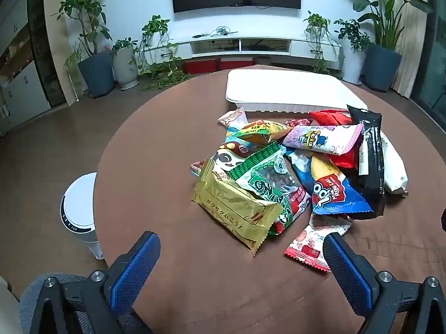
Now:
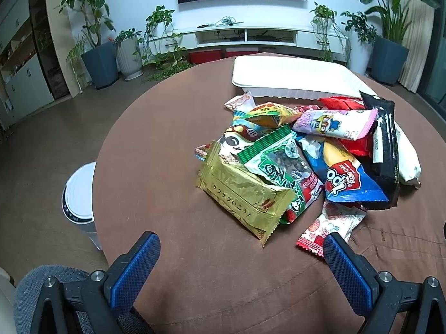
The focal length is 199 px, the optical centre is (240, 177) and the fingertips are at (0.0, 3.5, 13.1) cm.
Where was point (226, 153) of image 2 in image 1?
[219, 169]
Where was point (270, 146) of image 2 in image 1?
[259, 163]
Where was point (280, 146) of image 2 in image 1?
[269, 162]
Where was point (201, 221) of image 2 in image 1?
[196, 233]
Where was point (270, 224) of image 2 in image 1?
[259, 235]
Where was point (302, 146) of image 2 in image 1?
[291, 160]
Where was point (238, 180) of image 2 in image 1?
[230, 195]
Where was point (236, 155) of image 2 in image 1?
[228, 172]
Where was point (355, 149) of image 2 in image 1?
[342, 161]
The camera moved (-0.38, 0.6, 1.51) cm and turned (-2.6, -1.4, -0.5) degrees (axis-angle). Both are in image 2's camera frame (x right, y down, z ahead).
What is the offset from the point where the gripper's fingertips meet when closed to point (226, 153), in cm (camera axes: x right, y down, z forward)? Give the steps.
Same point in image 1: (219, 169)
Lens distortion: small
With the camera's turn undone = (219, 169) rotated by (2.6, 1.4, 0.5) degrees = (224, 160)
Parallax in y = 160 - 153 = 7 px, too small to triangulate
Depth by eye ≈ 19.2 cm
Right of the camera = (x - centre x) · depth / focal length = (226 - 240) · 19.2 / 199 = -1.4 cm
Down from the camera = (y - centre y) · depth / focal length = (153 - 177) · 19.2 / 199 = -2.3 cm
From the fingertips = (right, down, depth) - fingertips = (-1.4, -2.3, 19.2) - (0.0, 3.5, 13.1) = (-1.4, -5.8, 6.1) cm
Between the fingers? no
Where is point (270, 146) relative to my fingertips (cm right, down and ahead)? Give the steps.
Same point in image 1: (259, 163)
Lens distortion: small
With the camera's turn undone = (259, 163) rotated by (2.6, 1.4, 0.5) degrees = (264, 154)
Parallax in y = 154 - 146 = 8 px, too small to triangulate
Depth by eye ≈ 19.2 cm
Right of the camera = (x - centre x) · depth / focal length = (270 - 240) · 19.2 / 199 = 2.9 cm
Down from the camera = (y - centre y) · depth / focal length = (146 - 177) · 19.2 / 199 = -3.0 cm
From the fingertips = (right, down, depth) - fingertips = (2.9, -3.0, 19.2) - (0.0, 3.5, 13.1) = (2.9, -6.5, 6.1) cm
Between the fingers? no
